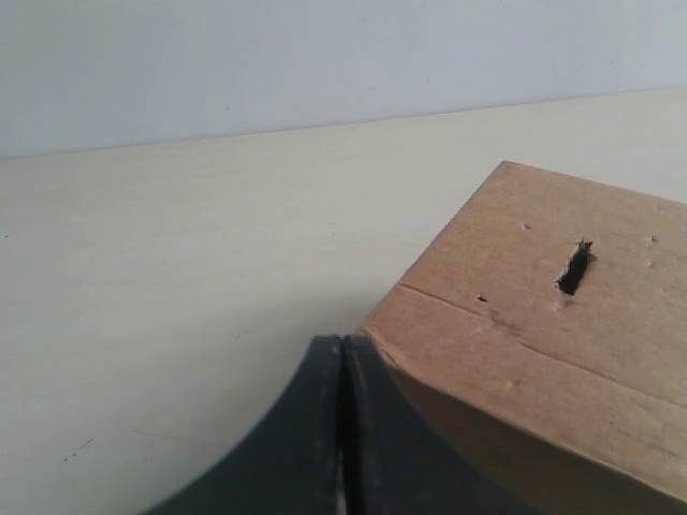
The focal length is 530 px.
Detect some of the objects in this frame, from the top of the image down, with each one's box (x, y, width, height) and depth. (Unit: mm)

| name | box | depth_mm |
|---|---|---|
| brown cardboard box | [360, 163, 327, 350] | 211 |
| small black object | [557, 240, 36, 55] | 237 |

